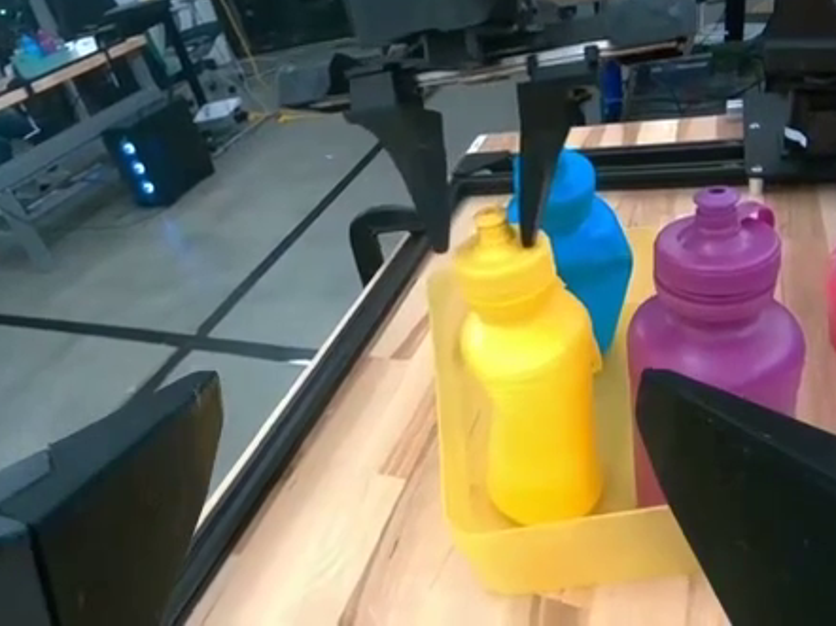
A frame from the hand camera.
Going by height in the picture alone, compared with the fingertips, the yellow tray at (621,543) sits lower.
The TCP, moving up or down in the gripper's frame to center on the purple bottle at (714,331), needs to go 4.8 centimeters down.
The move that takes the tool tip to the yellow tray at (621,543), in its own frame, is 10.6 centimeters right, 16.4 centimeters down and 14.4 centimeters forward.
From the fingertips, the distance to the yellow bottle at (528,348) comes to 19.0 centimeters.
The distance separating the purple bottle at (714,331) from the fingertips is 19.4 centimeters.
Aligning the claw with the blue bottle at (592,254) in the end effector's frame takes 12.1 centimeters right and 5.5 centimeters down.
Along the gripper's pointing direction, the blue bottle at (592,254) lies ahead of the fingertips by 27.7 centimeters.
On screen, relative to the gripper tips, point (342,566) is lower.
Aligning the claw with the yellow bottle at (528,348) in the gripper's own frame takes 5.8 centimeters right and 6.9 centimeters down.
